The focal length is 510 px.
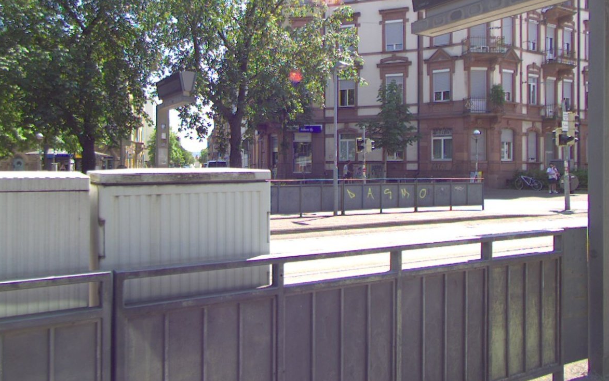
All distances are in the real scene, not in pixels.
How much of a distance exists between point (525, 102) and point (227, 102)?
863 inches

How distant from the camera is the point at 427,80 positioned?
1360 inches

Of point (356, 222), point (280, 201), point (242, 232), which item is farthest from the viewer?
point (280, 201)

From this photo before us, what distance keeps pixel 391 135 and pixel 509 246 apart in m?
21.8

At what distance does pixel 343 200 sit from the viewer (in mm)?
14782

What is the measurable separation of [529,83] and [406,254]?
32592mm

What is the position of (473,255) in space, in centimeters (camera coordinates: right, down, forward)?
(274, 101, 866)

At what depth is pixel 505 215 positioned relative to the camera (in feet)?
50.5

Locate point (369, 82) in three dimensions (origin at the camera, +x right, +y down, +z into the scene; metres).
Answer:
(4.56, -7.30, 36.02)

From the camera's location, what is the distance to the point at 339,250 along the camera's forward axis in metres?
9.01

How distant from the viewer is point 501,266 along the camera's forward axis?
7.78m

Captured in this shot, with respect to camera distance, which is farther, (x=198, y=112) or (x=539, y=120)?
(x=539, y=120)

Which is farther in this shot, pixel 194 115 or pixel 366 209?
pixel 194 115

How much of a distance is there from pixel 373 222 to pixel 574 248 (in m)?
9.32

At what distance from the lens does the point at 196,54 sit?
69.8 feet

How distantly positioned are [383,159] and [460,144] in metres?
5.14

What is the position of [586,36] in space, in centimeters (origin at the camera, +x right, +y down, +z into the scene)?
(190, -100, 357)

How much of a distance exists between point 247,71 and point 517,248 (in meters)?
17.3

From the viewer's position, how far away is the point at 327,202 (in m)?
14.5

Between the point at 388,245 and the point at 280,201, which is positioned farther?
the point at 280,201

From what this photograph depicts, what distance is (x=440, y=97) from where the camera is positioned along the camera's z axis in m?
34.3

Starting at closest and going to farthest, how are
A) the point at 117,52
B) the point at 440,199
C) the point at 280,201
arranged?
the point at 280,201, the point at 440,199, the point at 117,52

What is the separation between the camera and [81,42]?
1836 cm
